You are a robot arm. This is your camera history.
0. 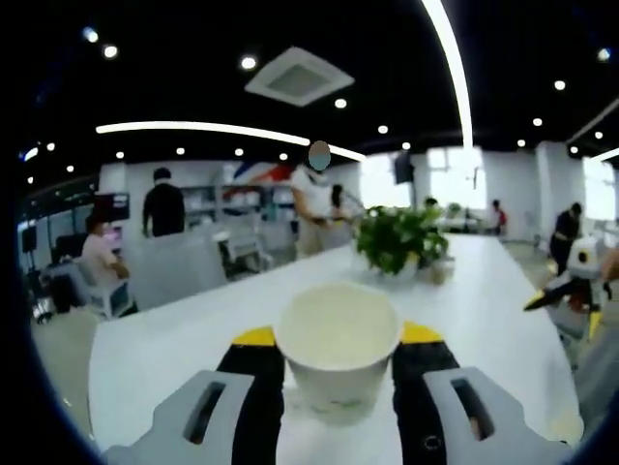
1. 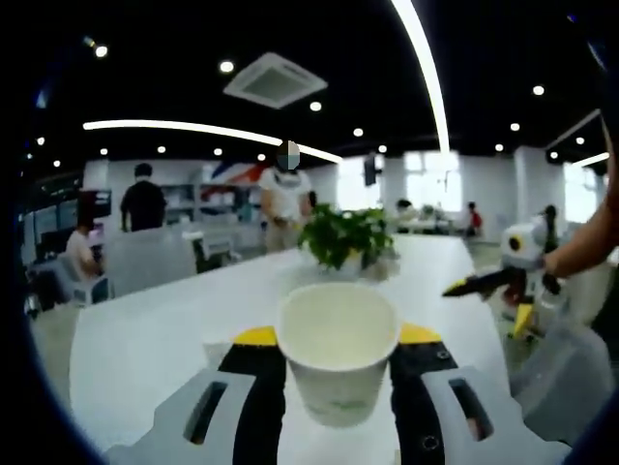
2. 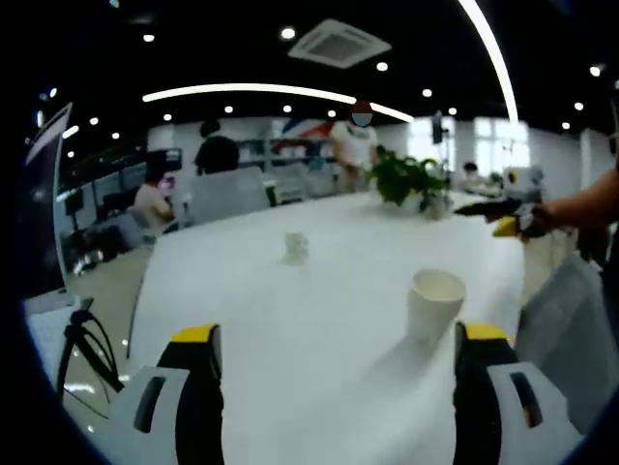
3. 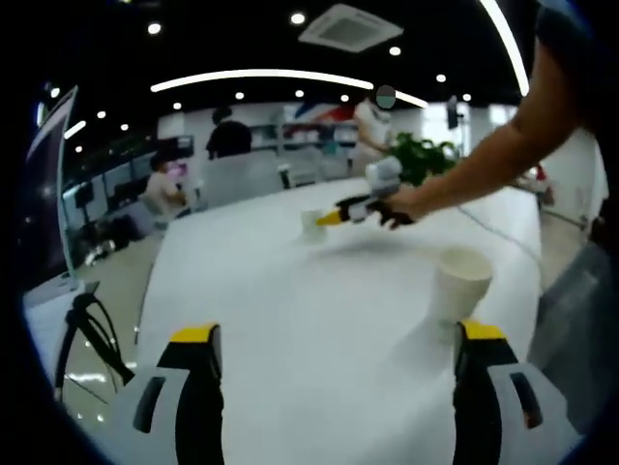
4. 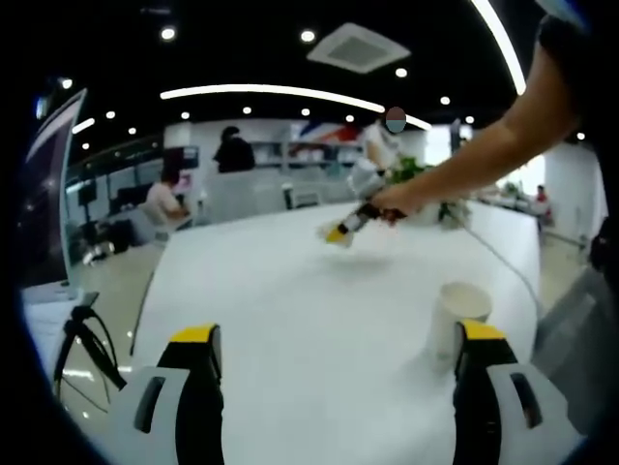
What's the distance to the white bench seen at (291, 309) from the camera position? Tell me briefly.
0.3m, roughly.

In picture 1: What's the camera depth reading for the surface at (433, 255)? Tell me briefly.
Roughly 1.1m from the viewpoint.

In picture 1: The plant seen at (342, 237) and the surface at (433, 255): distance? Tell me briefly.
It comes to 0.7m.

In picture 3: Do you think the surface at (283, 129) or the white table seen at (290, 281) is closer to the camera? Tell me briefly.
The white table seen at (290, 281), I think.

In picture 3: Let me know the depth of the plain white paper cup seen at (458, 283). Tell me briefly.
About 0.2m from the camera.

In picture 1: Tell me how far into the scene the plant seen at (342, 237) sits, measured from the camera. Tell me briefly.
Depth: 0.7m.

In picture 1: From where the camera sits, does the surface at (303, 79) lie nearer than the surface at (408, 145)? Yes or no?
Yes

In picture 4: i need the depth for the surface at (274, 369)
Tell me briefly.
About 0.2m.

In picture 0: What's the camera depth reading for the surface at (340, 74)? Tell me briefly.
The camera is 1.7m from the surface at (340, 74).

